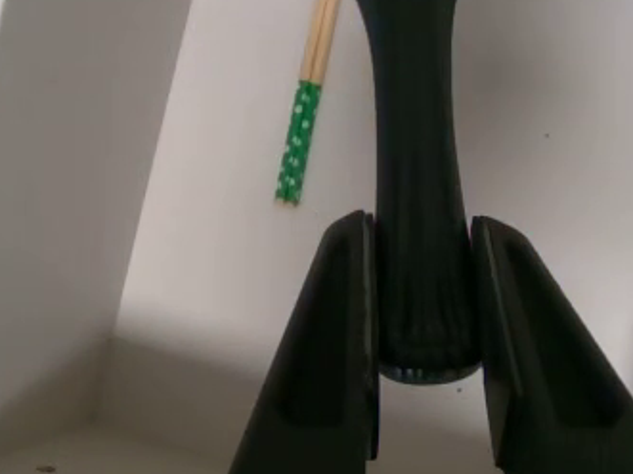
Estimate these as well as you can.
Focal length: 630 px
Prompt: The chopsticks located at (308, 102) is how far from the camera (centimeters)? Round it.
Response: About 38 cm

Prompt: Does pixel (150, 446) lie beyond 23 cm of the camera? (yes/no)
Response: Yes

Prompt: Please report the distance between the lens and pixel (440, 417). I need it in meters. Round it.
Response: About 0.35 m

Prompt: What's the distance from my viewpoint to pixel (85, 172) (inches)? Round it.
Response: About 14 in

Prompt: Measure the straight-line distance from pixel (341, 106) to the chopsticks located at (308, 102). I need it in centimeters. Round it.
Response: About 2 cm

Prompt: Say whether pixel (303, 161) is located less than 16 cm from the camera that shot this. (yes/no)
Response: No

